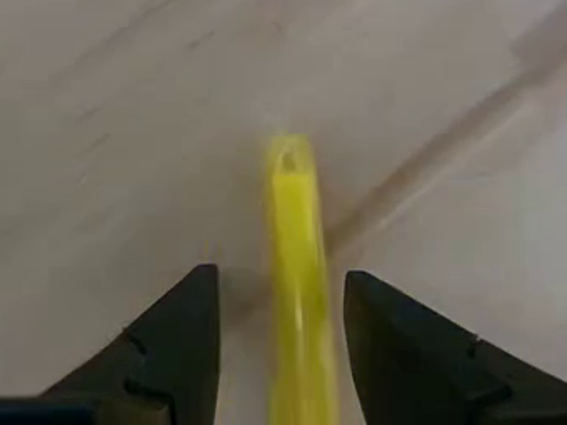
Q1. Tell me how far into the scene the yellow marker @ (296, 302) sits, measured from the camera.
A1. 4.4 inches

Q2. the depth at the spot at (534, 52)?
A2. 4.5 inches

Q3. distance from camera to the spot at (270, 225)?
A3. 4.3 inches

